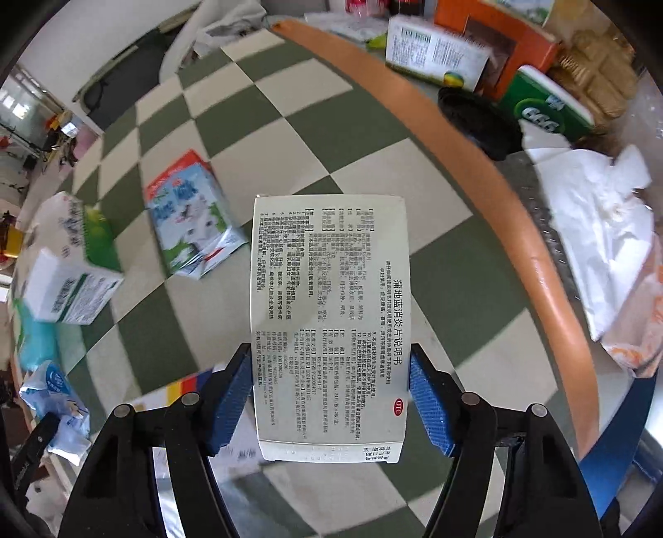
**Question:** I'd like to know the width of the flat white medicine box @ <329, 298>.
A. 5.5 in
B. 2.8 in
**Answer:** B.

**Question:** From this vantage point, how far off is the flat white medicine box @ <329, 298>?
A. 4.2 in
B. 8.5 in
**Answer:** A.

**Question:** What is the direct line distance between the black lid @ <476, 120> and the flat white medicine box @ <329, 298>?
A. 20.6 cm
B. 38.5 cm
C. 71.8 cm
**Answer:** A.

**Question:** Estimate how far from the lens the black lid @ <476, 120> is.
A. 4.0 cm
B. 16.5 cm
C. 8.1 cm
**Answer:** B.

